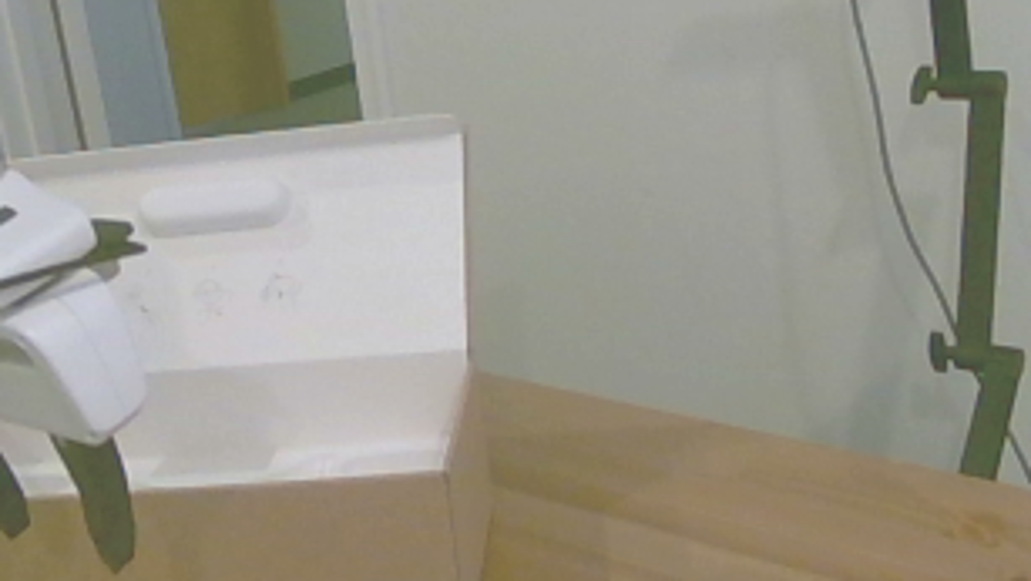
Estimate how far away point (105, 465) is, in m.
0.66
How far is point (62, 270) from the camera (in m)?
0.60
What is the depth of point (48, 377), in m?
0.61
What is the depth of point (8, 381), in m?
0.63
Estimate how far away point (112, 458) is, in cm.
66.4
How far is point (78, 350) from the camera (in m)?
0.60
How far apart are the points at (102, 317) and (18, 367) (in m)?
0.05
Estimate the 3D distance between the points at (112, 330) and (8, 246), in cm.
6.1
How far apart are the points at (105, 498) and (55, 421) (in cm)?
6.2
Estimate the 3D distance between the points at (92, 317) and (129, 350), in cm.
2.6
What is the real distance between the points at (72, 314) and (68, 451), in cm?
8.8
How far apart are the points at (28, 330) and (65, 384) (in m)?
0.03
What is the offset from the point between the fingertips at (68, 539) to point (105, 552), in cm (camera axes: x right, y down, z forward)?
3.1, -0.5, -4.1
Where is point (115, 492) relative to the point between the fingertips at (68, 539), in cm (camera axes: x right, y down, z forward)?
3.6, -3.6, -4.4
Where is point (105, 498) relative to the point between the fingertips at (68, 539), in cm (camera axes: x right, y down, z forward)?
3.3, -3.4, -4.9
